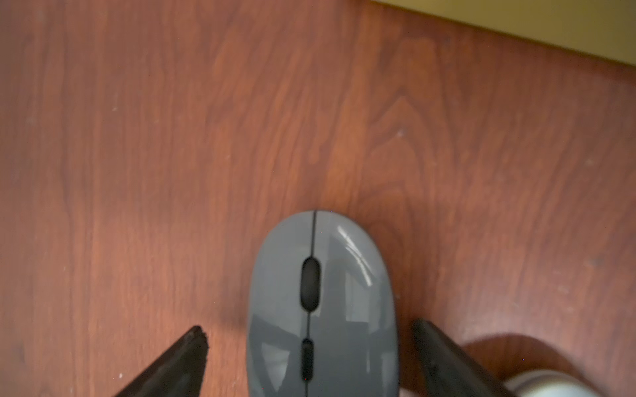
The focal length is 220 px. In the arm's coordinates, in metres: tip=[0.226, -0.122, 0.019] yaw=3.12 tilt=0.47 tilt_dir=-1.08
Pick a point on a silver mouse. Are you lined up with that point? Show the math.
Silver mouse: pixel (347, 302)
Where the gripper would land: (313, 330)
Error right in the image: about 0.015 m
Error up in the image: about 0.015 m
Image right, in the arm's axes = (cos(yaw), sin(yaw)) = (cos(3.12), sin(3.12)) = (-1.000, 0.022)
Image up, in the arm's axes = (-sin(yaw), cos(yaw)) = (-0.022, -1.000)
Move = error right * image right + error up * image up = 0.015 * (-1.000, 0.022) + 0.015 * (-0.022, -1.000) = (-0.015, -0.015) m
Goal = tip + move = (0.226, -0.122) + (-0.015, -0.015) = (0.211, -0.137) m
Distance to move = sqrt((-0.015)^2 + (-0.015)^2) = 0.021 m
Lined up (within 0.02 m)? 0.021 >= 0.02, so no
